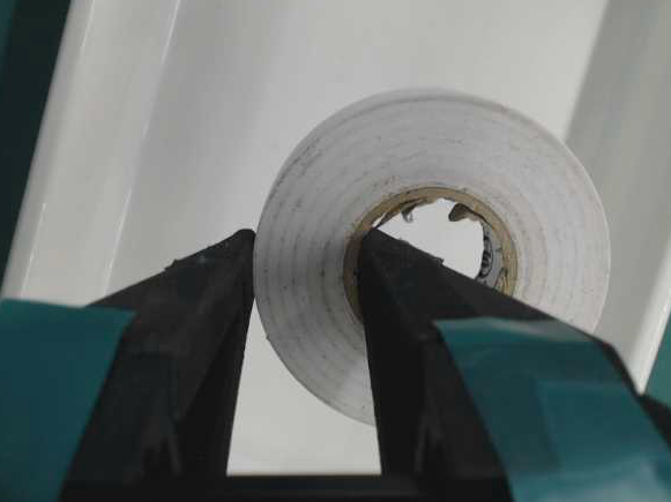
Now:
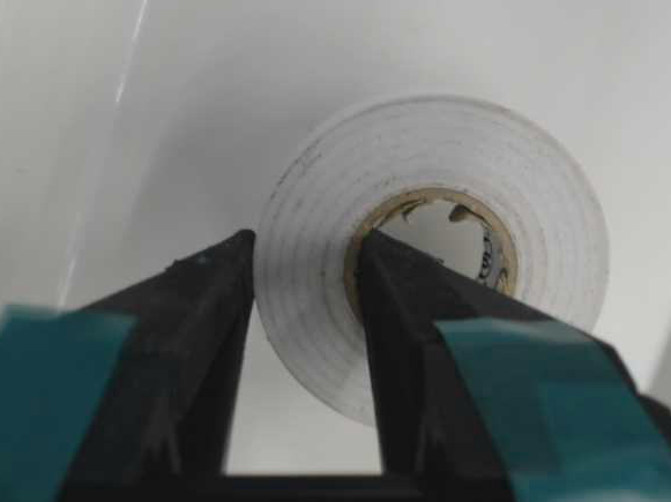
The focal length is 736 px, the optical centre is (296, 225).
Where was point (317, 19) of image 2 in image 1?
[276, 75]
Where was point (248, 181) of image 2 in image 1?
[234, 182]
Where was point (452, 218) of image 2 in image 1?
moved
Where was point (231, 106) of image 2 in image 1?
[221, 133]
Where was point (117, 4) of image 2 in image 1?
[145, 69]
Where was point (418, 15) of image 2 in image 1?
[342, 71]
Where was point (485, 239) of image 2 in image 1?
moved
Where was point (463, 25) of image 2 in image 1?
[372, 77]
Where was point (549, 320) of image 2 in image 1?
on the gripper
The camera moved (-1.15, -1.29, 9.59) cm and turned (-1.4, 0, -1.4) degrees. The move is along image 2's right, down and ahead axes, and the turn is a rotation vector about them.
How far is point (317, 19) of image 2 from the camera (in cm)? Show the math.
In image 1: (276, 75)
Lens distortion: small
With the camera's turn undone = (276, 75) rotated by (1.4, 0, 1.4) degrees = (280, 56)
Disparity in x = 280 - 317 = -37 px
Pixels from centre = 280 - 296 = -16 px
Depth = (focal length · move right - pixels from centre · move ahead) / disparity = (736 · (-1.15) - (-16) · 9.59) / (-37) = (-846.4 - (-153.44)) / (-37) = -692.96 / (-37) = 18.7 cm
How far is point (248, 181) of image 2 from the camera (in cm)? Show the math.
In image 1: (234, 182)
Lens distortion: small
With the camera's turn undone = (234, 182) rotated by (1.4, 0, 1.4) degrees = (235, 162)
Disparity in y = 162 - 181 = -19 px
Pixels from centre = 162 - 225 = -63 px
Depth = (focal length · move down - pixels from centre · move ahead) / disparity = (736 · (-1.29) - (-63) · 9.59) / (-19) = (-949.44 - (-604.17)) / (-19) = -345.27 / (-19) = 18.2 cm
